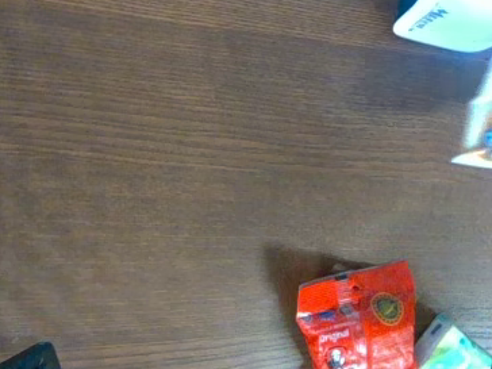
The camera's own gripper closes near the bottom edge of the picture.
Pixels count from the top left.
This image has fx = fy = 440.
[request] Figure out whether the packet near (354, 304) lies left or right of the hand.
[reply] Right.
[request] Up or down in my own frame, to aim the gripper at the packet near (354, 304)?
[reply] Down.
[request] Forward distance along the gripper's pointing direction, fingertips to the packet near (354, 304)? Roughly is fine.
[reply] Roughly 21 centimetres.
